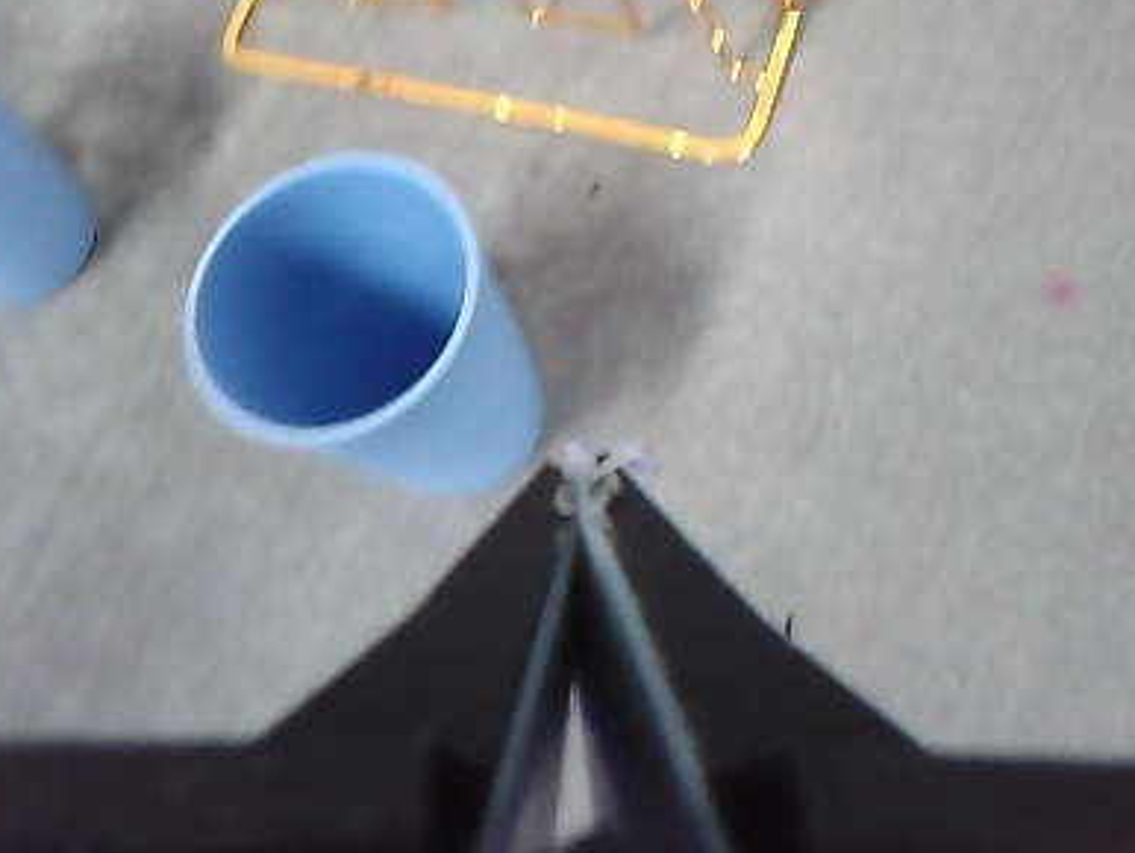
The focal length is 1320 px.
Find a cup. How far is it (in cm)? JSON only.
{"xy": [351, 330], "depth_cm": 42.2}
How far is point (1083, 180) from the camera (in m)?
0.425
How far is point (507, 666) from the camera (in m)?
0.089
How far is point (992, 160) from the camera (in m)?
0.435
